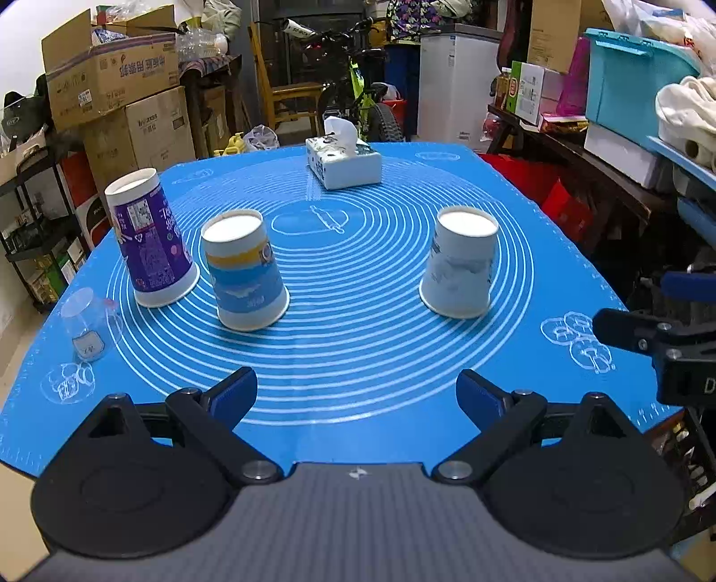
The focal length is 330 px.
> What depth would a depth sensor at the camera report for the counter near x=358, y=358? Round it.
10 inches.
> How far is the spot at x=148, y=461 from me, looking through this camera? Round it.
Roughly 2 inches.
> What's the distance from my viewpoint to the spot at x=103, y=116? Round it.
Depth: 27 inches.
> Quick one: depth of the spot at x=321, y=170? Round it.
18 inches or so.
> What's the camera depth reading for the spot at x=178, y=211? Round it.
That's 17 inches.
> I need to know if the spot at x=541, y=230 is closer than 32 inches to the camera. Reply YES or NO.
YES
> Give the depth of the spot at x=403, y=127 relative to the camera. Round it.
Depth: 82 inches.
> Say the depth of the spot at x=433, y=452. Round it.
It's about 7 inches away.
